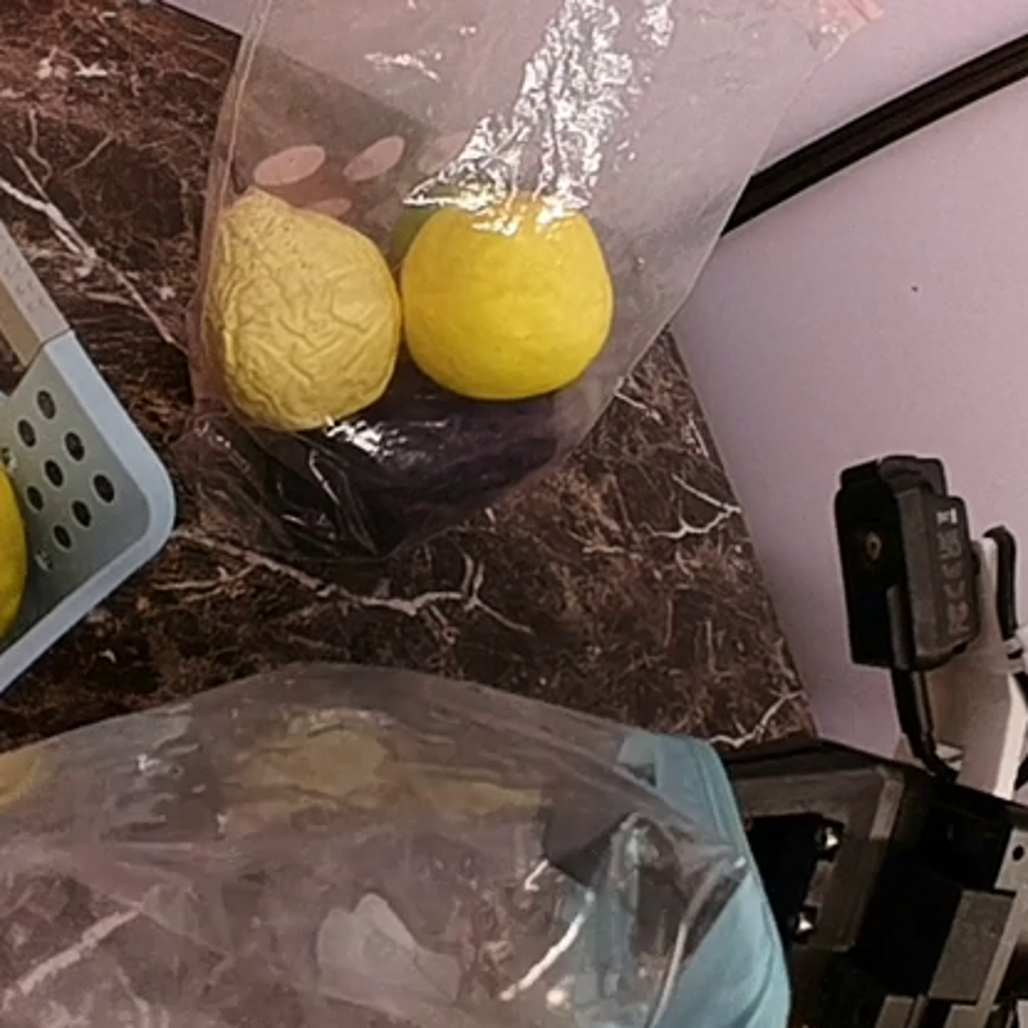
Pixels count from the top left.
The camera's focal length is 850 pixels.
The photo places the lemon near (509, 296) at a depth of 25.9 centimeters.
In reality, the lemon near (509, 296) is 7.0 centimeters wide.
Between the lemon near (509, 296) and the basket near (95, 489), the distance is 14.0 centimeters.
